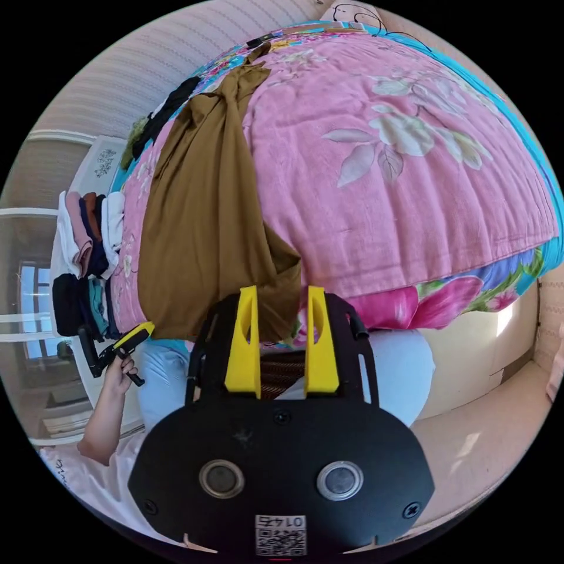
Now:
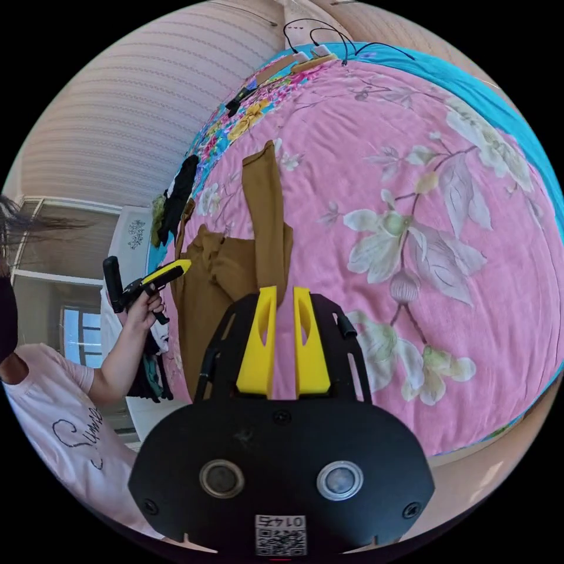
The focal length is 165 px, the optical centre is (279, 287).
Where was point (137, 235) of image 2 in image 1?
[105, 163]
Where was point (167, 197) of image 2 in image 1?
[151, 117]
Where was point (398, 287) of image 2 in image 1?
[413, 100]
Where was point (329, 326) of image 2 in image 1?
on the gripper
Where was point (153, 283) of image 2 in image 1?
moved
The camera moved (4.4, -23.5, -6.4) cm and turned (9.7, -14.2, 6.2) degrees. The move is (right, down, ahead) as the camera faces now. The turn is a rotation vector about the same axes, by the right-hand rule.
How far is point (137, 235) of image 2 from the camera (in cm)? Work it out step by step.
In image 1: (105, 163)
Lens distortion: too large to triangulate
Depth ≈ 120.6 cm
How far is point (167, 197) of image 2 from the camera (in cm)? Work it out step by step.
In image 1: (151, 117)
Lens distortion: too large to triangulate
Depth ≈ 92.3 cm
